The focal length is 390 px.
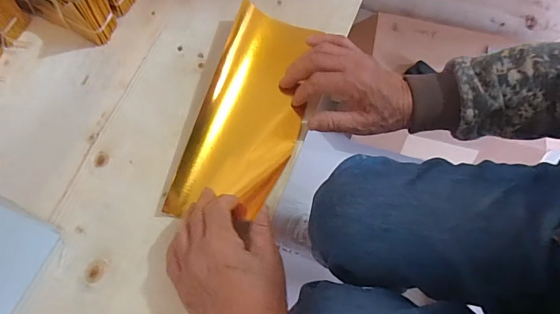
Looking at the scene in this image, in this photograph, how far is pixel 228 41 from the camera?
433 mm

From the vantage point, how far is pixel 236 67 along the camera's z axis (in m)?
0.43

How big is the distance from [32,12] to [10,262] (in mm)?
285

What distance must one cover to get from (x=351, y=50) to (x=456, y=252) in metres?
0.21

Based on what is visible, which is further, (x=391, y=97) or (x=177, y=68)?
(x=177, y=68)

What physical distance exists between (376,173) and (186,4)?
11.76 inches

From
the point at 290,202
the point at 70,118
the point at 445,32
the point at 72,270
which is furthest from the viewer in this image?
the point at 445,32

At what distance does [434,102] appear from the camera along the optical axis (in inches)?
15.43

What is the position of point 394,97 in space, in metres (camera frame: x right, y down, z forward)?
(0.110, -0.057, 0.383)

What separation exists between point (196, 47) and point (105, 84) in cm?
11.0

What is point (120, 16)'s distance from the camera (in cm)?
44.6

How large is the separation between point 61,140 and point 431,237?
368 mm

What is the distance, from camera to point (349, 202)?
0.35 m

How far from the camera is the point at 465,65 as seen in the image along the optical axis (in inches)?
15.26

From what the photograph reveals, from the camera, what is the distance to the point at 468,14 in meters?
0.88

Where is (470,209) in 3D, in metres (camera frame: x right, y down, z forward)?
(0.164, 0.045, 0.353)

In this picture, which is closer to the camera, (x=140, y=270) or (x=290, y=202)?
(x=140, y=270)

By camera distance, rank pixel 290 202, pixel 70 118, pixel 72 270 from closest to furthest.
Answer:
pixel 72 270 → pixel 70 118 → pixel 290 202

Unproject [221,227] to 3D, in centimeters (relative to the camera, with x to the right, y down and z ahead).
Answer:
(-4.7, 5.6, 31.1)

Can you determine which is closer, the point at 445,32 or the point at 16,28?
the point at 16,28

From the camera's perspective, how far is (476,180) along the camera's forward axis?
37.3 cm

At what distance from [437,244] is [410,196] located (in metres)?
0.04

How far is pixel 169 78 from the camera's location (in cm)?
42.4
